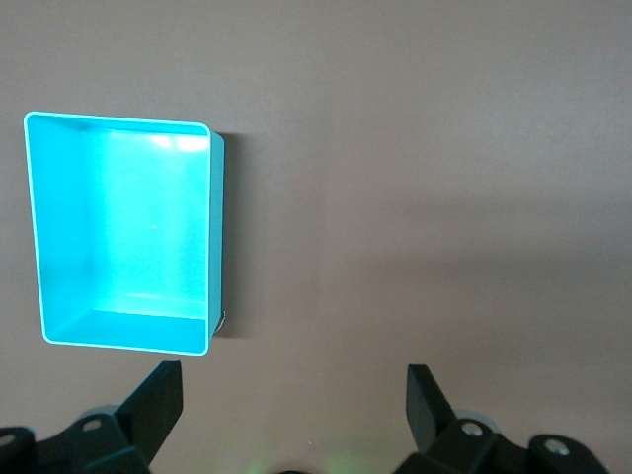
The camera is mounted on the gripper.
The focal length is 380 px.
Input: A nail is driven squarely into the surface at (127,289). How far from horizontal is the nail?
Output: 90°.
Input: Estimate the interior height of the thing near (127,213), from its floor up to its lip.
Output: 10cm.
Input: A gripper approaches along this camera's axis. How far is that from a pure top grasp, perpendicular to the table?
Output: 11°.
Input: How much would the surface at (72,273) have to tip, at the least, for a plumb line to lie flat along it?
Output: 3°.
